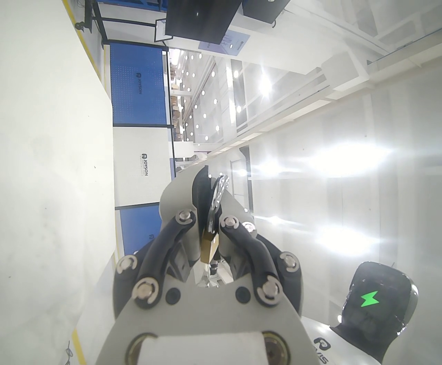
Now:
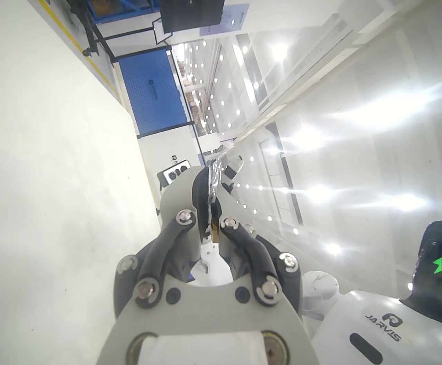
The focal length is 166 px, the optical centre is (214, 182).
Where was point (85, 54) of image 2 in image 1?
[77, 27]
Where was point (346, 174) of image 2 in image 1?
[300, 206]
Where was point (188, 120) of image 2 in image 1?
[168, 123]
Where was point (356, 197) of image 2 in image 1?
[304, 228]
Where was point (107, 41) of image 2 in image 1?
[104, 22]
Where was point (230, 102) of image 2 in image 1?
[212, 117]
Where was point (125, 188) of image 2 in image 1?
[90, 178]
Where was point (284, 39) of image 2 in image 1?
[270, 77]
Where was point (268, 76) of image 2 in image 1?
[251, 104]
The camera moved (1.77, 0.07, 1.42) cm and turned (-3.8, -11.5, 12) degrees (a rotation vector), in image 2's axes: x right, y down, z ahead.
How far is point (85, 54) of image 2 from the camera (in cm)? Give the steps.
Same point in image 1: (77, 27)
Lens distortion: too large to triangulate
Depth by eye: about 188.1 cm
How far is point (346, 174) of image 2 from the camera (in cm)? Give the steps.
Same point in image 1: (300, 206)
Lens distortion: too large to triangulate
Depth by eye: about 360.5 cm
